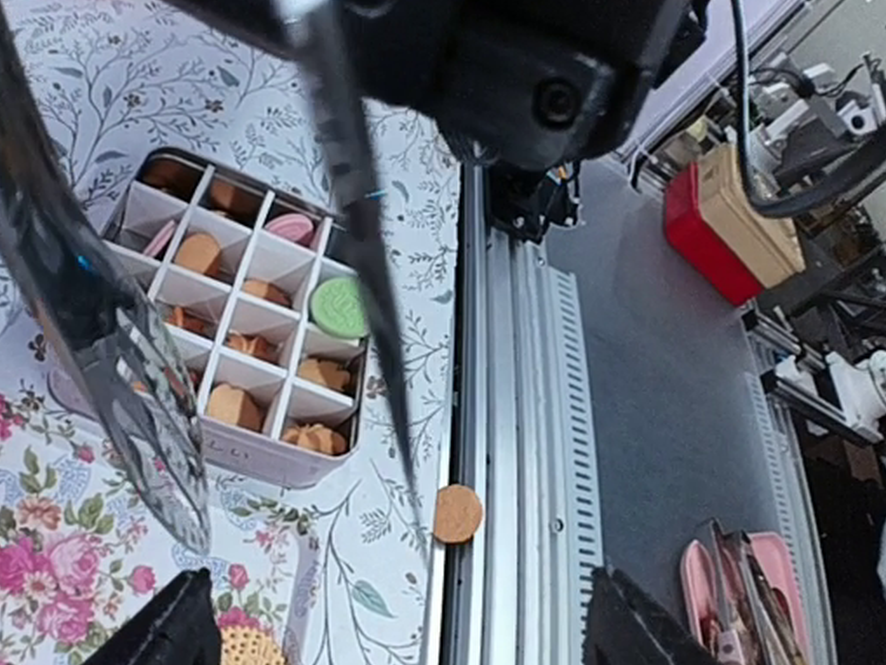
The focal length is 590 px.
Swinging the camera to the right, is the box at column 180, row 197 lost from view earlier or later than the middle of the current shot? Earlier
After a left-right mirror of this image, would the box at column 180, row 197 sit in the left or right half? Right
